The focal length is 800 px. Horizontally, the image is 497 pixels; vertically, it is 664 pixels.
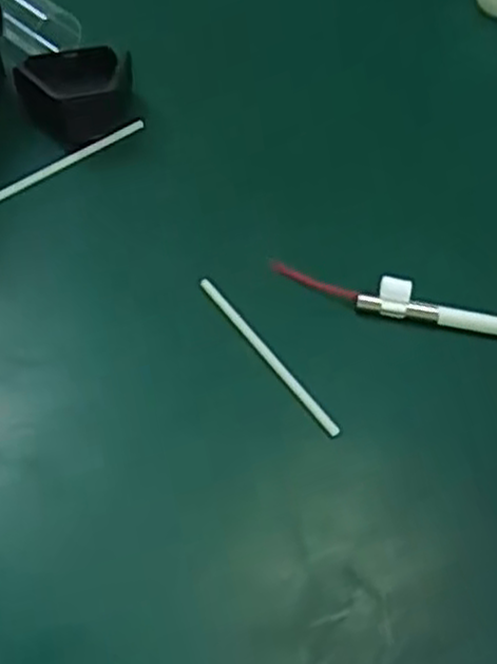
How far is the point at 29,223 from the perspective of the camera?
0.854 feet

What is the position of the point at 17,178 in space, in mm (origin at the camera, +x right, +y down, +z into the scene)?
(-73, -48, 251)

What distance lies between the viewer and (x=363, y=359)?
0.24 metres

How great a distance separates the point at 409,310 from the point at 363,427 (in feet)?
0.14

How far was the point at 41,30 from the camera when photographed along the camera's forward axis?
0.29 metres

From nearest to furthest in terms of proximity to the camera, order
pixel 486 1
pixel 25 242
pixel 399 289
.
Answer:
pixel 399 289 → pixel 25 242 → pixel 486 1

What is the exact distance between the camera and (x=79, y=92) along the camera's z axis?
0.857ft

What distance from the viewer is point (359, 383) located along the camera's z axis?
0.795 ft

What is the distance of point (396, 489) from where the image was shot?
0.25 m

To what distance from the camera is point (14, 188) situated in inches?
9.88

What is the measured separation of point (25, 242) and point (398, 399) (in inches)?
5.11

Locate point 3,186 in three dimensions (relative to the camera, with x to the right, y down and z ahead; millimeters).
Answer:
(-76, -45, 249)

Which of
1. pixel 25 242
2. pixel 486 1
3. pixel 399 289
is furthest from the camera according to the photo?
pixel 486 1

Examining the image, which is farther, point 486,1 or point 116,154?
point 486,1

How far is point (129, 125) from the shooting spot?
0.27 meters

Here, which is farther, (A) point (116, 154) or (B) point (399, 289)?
(A) point (116, 154)

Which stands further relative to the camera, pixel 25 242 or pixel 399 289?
pixel 25 242

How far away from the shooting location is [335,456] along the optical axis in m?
0.25

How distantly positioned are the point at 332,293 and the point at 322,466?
0.06m

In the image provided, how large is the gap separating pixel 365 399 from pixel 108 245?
101 mm

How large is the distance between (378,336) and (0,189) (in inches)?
4.90

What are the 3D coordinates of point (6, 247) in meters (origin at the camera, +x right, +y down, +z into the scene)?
(-0.078, -0.027, 0.259)

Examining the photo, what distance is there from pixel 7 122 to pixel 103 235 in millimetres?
50
